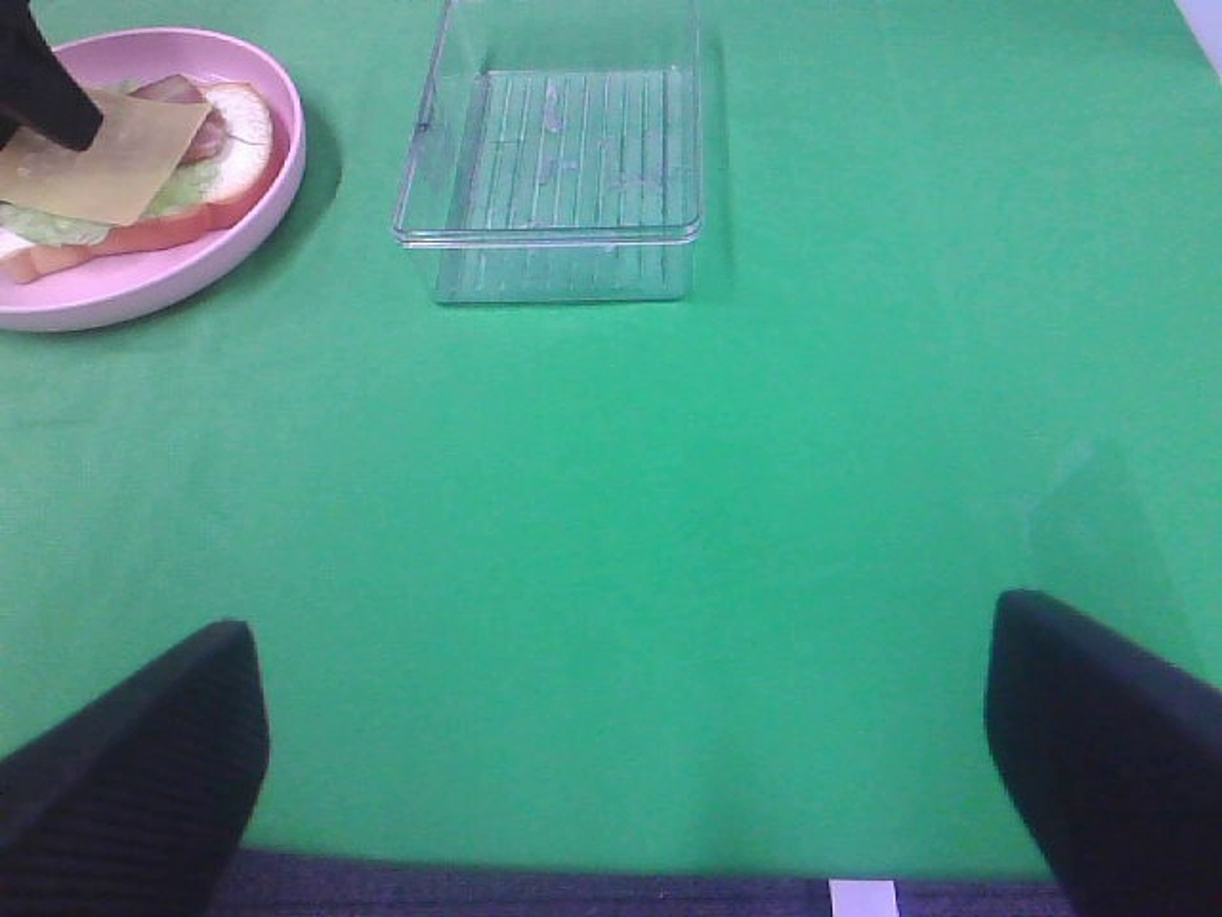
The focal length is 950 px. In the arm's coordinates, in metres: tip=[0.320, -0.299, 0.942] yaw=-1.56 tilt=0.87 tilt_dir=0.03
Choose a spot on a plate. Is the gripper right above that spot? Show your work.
Plate: pixel (115, 308)
Where the gripper would land: (605, 843)
Gap right in the picture ≈ -0.218 m
Gap up in the picture ≈ 0.220 m
Picture right, in the arm's axes = (cos(yaw), sin(yaw)) = (cos(-1.56), sin(-1.56)) = (0.011, -1.000)
Picture up, in the arm's axes = (-sin(yaw), cos(yaw)) = (1.000, 0.011)
Move = gap right × picture right + gap up × picture up = -0.218 × (0.011, -1.000) + 0.220 × (1.000, 0.011) = (0.218, 0.220) m
New position = tip + move = (0.320, -0.299) + (0.218, 0.220) = (0.538, -0.079) m
Length of the move = √(0.218² + 0.220²) = 0.310 m
Lined up (within 0.02 m)? 0.310 ≥ 0.02, so no
